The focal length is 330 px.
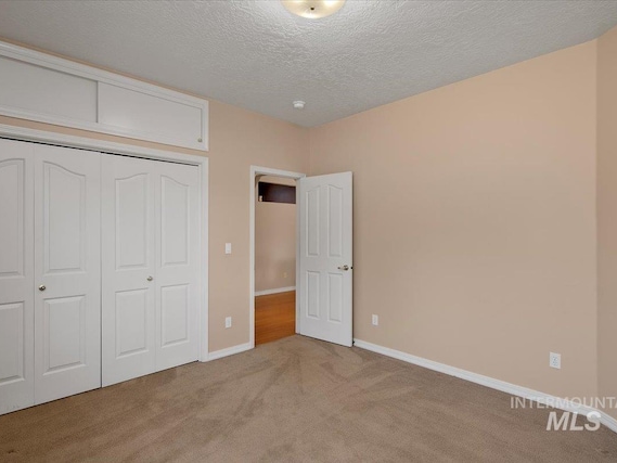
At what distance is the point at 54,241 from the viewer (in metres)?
2.56

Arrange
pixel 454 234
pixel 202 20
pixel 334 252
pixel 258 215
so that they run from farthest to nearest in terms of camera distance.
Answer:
pixel 258 215
pixel 334 252
pixel 454 234
pixel 202 20

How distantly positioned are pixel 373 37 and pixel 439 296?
234 cm

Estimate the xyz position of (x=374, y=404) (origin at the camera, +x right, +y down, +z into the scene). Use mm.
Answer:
(508, 1344, 2586)

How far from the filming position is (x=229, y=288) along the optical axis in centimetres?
363

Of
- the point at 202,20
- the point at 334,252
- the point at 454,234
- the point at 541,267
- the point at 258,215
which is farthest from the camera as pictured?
the point at 258,215

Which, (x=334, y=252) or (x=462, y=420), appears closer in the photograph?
(x=462, y=420)

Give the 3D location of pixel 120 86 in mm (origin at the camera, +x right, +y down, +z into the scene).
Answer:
(-1644, -1270, 2841)

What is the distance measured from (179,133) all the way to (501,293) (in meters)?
3.29

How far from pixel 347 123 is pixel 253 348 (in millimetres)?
2905

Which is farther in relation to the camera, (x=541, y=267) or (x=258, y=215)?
(x=258, y=215)

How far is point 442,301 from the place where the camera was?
3.24m

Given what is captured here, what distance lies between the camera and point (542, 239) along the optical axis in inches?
106

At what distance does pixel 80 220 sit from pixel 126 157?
677mm

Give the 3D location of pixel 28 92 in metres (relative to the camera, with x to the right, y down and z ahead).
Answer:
(-2.10, -1.04, 2.42)

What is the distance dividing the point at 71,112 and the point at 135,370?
2.28 metres

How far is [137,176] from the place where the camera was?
300 centimetres

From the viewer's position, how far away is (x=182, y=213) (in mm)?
3294

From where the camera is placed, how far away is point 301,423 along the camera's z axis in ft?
7.62

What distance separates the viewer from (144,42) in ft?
7.85

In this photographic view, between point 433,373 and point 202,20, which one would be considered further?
point 433,373

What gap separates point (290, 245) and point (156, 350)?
448 cm

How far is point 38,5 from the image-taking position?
1988mm
